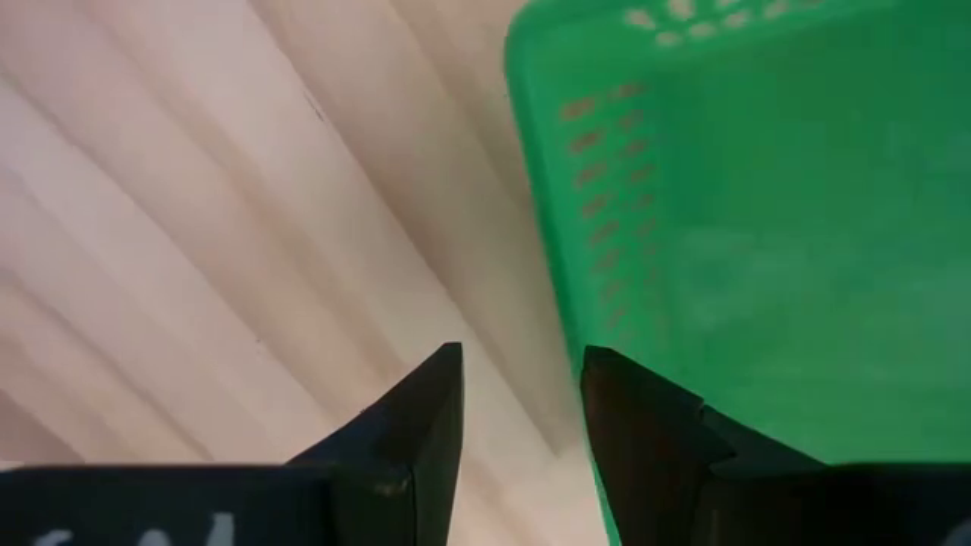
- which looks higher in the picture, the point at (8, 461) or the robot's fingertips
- The robot's fingertips.
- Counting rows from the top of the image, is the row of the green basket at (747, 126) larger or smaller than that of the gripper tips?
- Smaller.
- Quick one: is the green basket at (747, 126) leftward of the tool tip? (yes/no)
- No.
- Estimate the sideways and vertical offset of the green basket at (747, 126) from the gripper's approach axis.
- 2.6 in to the right, 1.8 in up.
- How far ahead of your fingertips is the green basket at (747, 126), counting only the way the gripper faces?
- Approximately 1.9 in.
